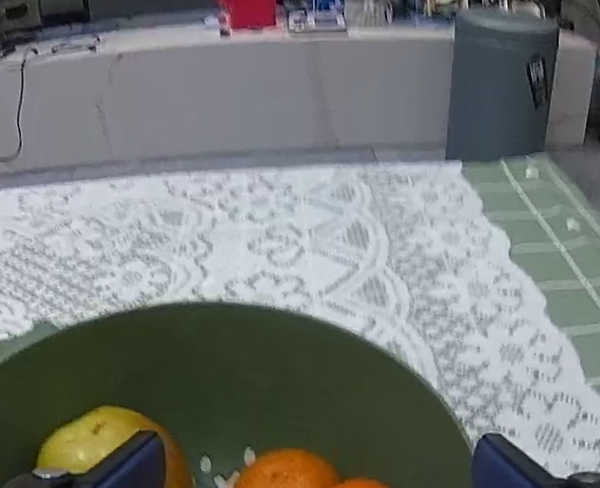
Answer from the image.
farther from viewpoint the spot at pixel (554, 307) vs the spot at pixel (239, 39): The spot at pixel (239, 39).
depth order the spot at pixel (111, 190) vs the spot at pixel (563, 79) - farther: The spot at pixel (563, 79).
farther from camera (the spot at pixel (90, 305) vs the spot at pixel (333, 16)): The spot at pixel (333, 16).
